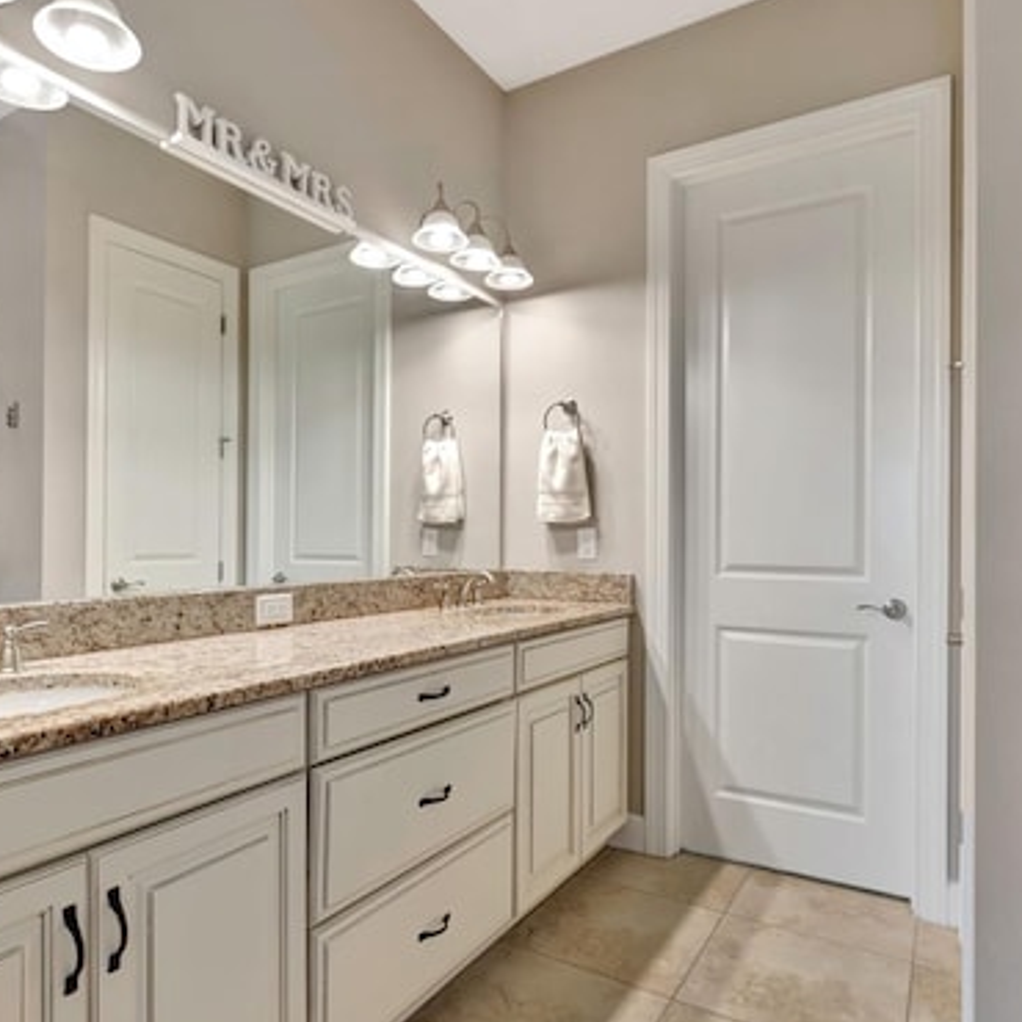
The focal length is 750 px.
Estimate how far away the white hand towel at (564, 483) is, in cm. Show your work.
Edges: (565, 428), (564, 527)
Real size ~ 36.1 cm
Size in the image = sqrt((565 - 564)**2 + (527 - 428)**2) = 99 px
Depth = focal length * real size / size in the image = 750 * 36.1 / 99 = 273.5 cm
